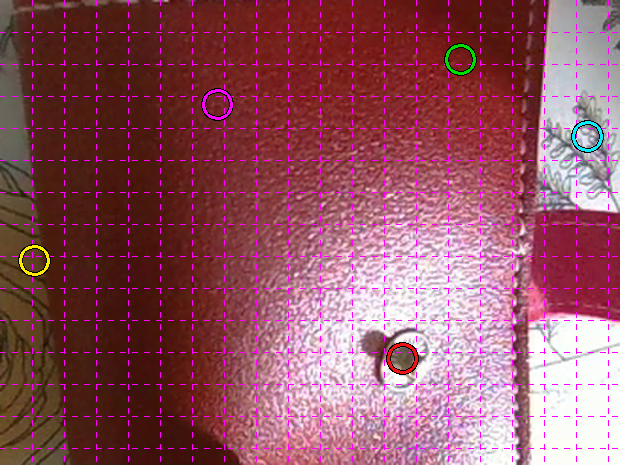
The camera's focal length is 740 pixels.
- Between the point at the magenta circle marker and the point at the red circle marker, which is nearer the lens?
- The point at the magenta circle marker.
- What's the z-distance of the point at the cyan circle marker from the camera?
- 0.149 m.
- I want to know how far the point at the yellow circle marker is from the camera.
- 0.089 m.
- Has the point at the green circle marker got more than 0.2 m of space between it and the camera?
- Nope.
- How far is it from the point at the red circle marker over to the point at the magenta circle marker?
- 0.044 m.
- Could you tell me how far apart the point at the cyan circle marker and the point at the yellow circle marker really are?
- 0.109 m.
